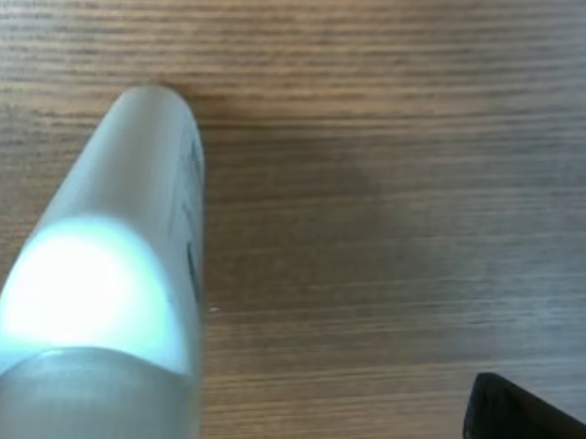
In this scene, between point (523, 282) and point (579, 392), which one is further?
point (579, 392)

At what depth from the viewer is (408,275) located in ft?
0.637

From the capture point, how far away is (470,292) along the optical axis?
0.200 meters

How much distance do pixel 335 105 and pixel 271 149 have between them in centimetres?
2.2

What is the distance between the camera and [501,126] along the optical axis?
177 mm

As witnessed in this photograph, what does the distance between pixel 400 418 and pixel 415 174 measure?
9.6cm

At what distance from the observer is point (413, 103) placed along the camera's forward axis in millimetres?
170

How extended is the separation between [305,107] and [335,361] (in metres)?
0.091

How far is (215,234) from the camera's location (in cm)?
17.9

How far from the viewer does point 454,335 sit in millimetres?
207

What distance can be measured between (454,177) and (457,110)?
0.021 meters

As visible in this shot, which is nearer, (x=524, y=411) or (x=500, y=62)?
(x=524, y=411)

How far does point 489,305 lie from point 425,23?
9.6 centimetres

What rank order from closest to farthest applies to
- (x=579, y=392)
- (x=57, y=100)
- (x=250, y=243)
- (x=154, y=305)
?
(x=154, y=305), (x=57, y=100), (x=250, y=243), (x=579, y=392)

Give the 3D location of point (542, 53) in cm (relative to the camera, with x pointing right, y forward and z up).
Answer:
(6.9, 16.9, 4.6)

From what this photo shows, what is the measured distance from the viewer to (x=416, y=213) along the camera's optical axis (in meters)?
0.185

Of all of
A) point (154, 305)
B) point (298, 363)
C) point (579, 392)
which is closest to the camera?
point (154, 305)

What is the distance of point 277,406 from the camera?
0.211 m

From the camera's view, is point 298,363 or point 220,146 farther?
point 298,363

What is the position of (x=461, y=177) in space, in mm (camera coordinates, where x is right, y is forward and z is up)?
(50, 182, 13)

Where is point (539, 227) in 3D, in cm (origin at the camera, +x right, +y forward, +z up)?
(7.6, 19.3, -0.2)

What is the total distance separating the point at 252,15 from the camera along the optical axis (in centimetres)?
15.3

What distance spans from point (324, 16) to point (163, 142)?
6.6 centimetres
